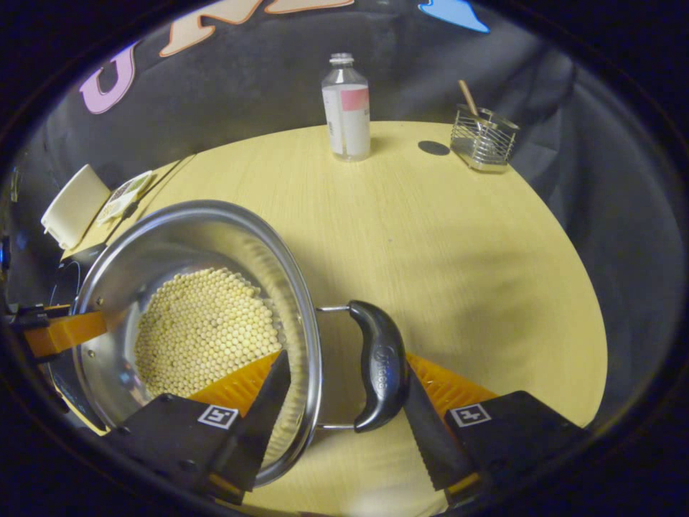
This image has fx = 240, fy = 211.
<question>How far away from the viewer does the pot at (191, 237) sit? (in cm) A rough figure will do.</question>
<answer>18</answer>
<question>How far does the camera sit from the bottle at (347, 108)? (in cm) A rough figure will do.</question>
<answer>23</answer>
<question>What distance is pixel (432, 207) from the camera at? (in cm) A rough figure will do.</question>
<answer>25</answer>
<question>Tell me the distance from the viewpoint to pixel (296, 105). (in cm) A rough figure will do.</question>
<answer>36</answer>
